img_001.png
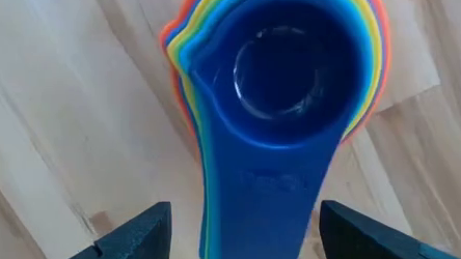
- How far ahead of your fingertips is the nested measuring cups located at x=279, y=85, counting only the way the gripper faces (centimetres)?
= 3.2
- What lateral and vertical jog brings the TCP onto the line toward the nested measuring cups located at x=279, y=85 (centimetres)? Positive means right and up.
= +1.2, +3.7
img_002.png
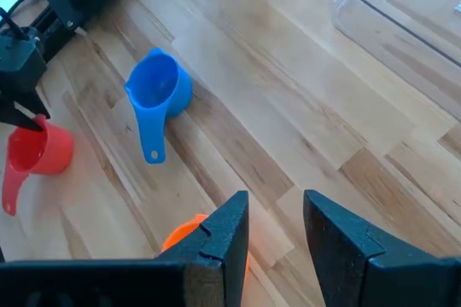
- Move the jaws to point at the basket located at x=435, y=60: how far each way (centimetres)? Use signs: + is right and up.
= +18.3, +4.7
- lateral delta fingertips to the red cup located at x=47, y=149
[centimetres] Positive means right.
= -29.4
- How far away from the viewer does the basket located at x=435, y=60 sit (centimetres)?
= 29.2
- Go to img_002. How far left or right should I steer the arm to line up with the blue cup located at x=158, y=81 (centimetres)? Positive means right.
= -14.4
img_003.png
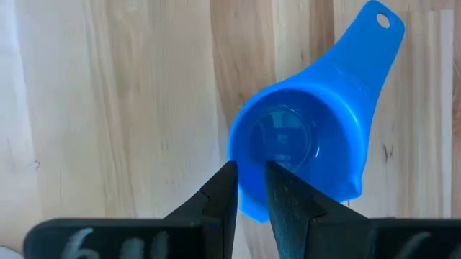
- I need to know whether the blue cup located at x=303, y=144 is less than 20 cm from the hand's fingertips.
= yep
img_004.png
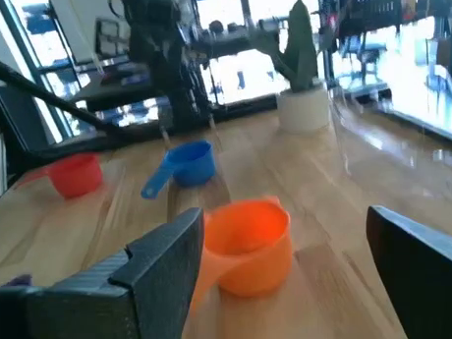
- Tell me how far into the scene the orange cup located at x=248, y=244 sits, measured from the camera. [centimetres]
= 32.8
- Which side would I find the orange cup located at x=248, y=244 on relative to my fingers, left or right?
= left
